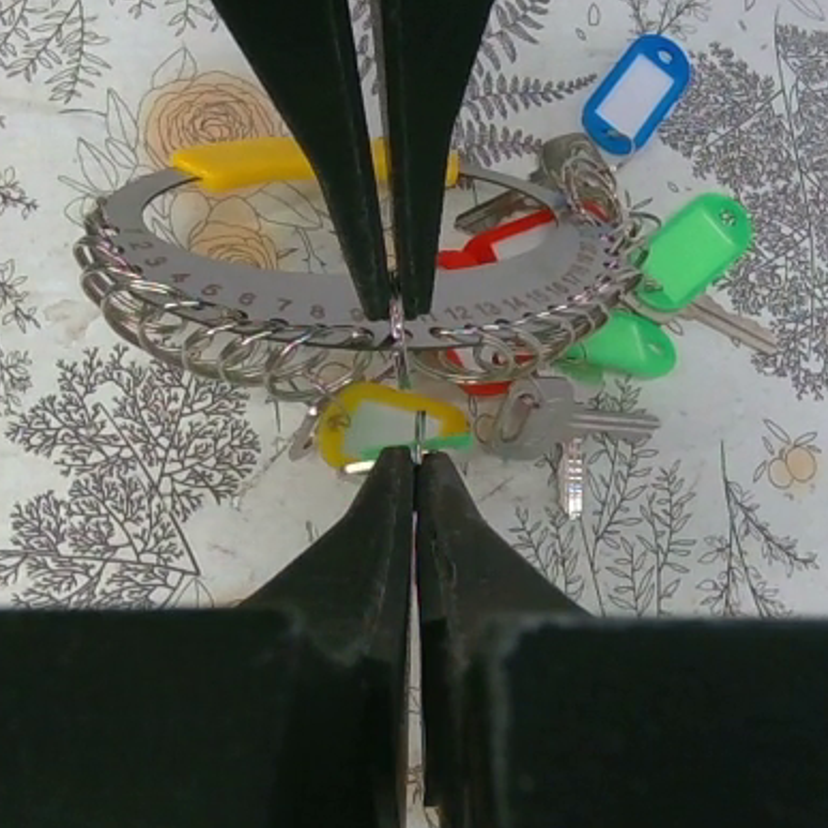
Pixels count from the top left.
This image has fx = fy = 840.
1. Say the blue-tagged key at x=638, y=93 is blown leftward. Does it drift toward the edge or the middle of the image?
The middle.
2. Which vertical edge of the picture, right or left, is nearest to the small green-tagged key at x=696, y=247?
Right.
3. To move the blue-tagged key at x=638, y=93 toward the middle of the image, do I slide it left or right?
Left.
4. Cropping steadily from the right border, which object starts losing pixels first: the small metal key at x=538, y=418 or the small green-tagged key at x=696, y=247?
The small green-tagged key.
